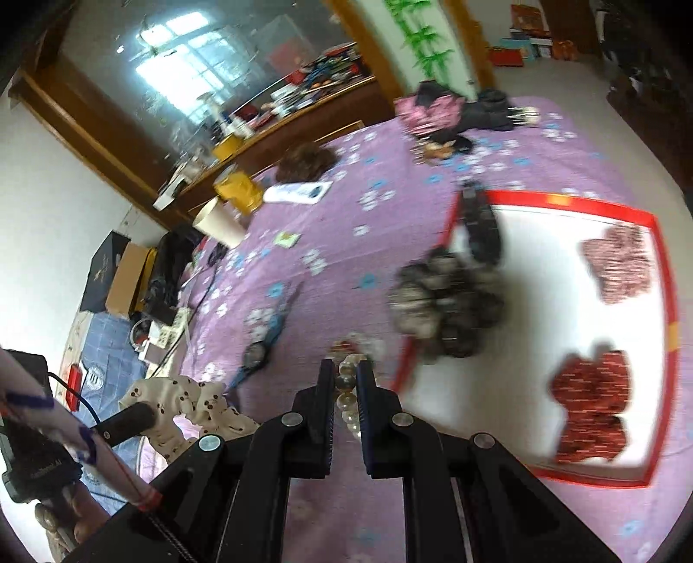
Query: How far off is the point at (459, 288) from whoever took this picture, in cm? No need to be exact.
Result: about 20cm
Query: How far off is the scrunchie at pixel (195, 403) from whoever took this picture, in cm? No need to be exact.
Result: about 14cm
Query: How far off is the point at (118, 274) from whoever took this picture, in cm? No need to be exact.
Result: about 90cm
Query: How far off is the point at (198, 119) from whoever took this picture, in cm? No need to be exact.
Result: about 85cm
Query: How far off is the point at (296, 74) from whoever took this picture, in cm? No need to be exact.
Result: about 65cm
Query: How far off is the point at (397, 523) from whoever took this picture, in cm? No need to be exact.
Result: about 17cm
